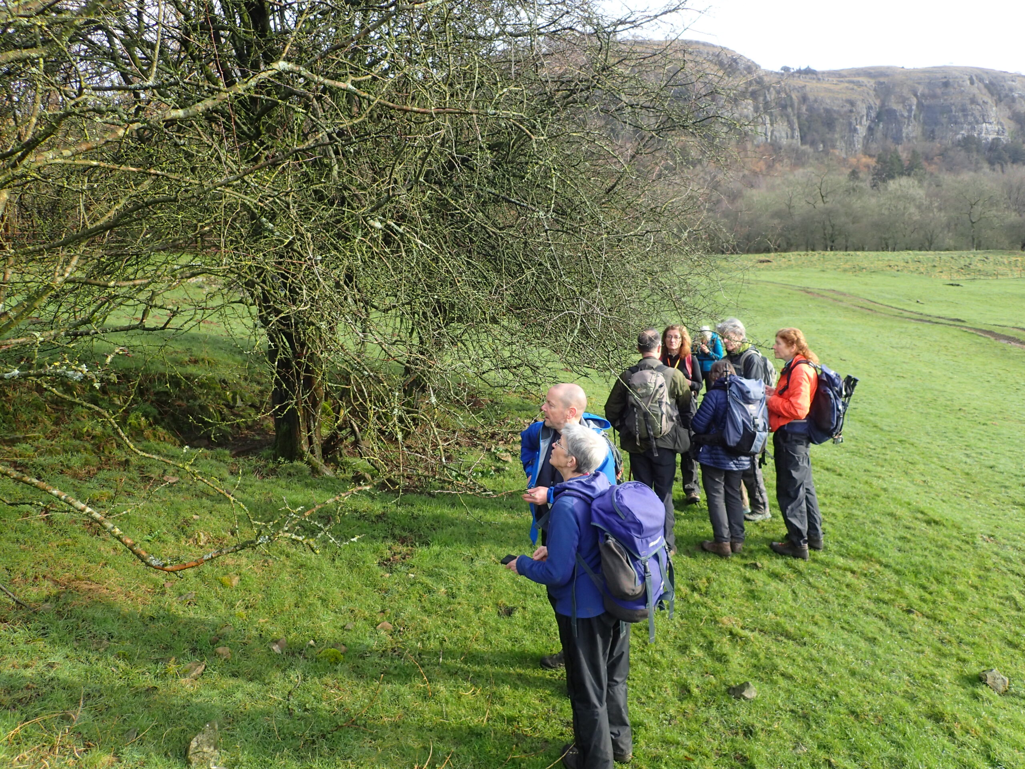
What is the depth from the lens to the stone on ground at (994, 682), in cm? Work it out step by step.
Opposite edges: (983, 671), (1007, 690)
Real size across the line of sight ~ 25.0 cm
Apparent size = sqrt((1007 - 983)**2 + (690 - 671)**2) = 31 px
Focal length ~ 620 px
Distance = focal length * real size / apparent size = 620 * 25.0 / 31 = 500.0 cm
